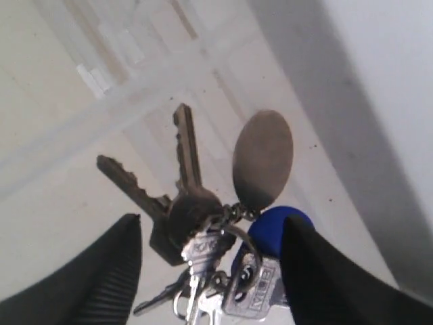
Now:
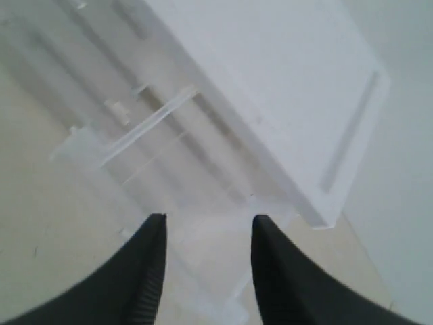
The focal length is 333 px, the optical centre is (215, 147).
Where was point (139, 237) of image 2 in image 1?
on the gripper
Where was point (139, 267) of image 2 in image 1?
on the gripper
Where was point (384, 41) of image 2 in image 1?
out of view
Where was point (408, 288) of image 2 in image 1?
out of view
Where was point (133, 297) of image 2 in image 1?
on the gripper
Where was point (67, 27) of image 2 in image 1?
out of view
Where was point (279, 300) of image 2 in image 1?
on the gripper
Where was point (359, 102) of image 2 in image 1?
out of view
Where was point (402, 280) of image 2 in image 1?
out of view
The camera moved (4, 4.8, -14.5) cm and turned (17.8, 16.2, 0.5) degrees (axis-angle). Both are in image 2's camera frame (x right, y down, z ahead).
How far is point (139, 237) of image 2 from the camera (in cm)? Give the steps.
Match in image 1: it moves with the camera, so can't triangulate
Depth ≈ 9.5 cm
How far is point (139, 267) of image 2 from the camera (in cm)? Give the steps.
Match in image 1: it moves with the camera, so can't triangulate
Depth ≈ 8.0 cm
